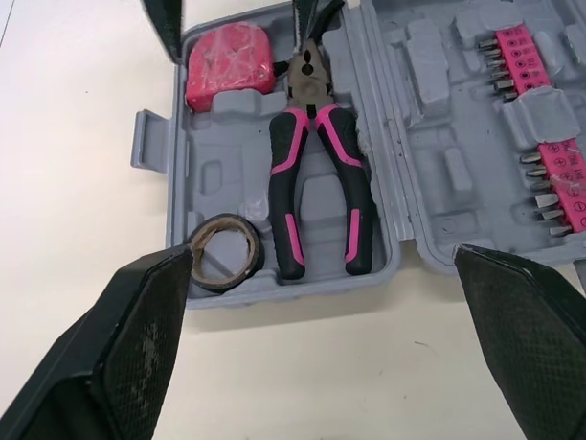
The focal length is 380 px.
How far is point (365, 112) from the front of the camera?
0.210 metres

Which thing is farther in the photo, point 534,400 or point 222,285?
point 222,285

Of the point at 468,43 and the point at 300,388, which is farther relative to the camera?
the point at 468,43

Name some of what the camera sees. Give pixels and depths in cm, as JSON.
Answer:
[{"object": "tape roll", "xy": [224, 263], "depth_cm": 20.3}, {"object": "pink-and-black pliers", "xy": [345, 148], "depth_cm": 20.3}, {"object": "pink tape measure", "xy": [228, 66], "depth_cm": 24.4}]

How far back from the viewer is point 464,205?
18.7 centimetres

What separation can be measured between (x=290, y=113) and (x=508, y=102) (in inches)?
4.61

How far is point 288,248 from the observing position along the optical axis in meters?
0.189

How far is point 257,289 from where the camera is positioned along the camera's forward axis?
0.185 metres

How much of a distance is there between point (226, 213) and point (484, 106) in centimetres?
15.3

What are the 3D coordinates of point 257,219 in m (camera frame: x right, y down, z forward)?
(-0.019, 0.000, 0.204)

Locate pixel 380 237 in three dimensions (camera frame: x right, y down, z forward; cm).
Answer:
(4.4, 0.9, 19.0)

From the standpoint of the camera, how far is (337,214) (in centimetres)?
20.2

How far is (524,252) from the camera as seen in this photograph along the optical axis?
0.572 feet

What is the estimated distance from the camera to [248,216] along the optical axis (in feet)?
0.675

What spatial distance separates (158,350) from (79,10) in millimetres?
385

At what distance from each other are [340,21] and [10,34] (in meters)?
0.323

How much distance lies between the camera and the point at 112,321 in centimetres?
6.1

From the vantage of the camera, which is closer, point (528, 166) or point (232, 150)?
point (528, 166)
